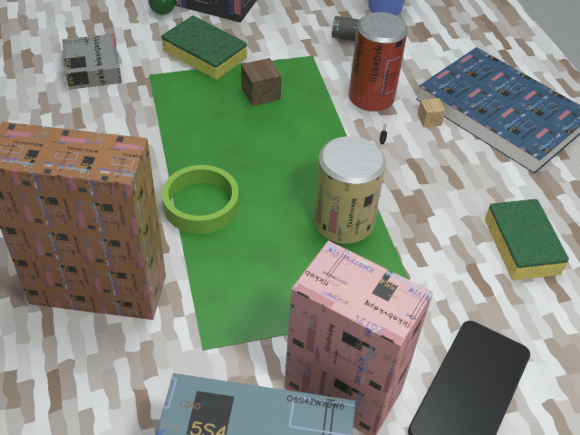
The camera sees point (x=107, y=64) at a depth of 105 centimetres.
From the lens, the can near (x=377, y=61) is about 98 centimetres away.
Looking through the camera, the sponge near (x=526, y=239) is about 87 centimetres away.
